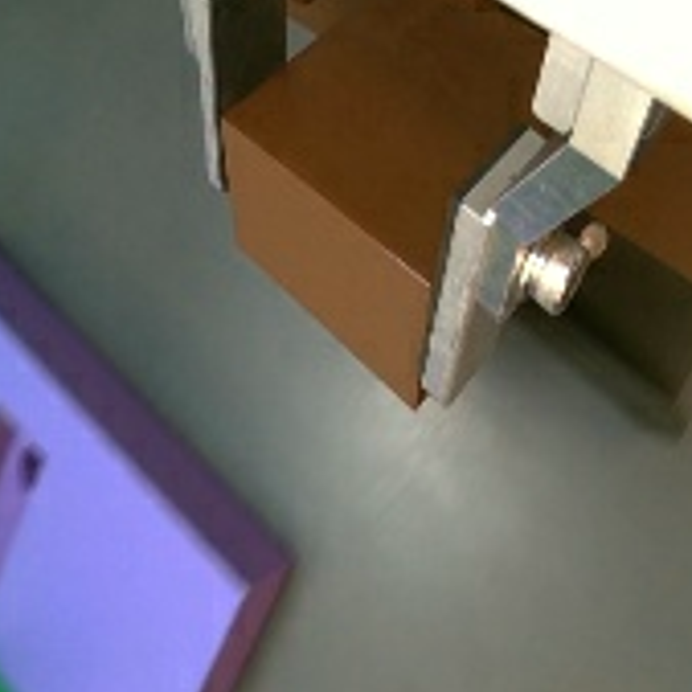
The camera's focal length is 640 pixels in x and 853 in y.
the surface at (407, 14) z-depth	18.0 cm
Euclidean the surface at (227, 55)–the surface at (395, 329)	6.3 cm
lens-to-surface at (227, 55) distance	15.1 cm
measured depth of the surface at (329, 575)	28.2 cm
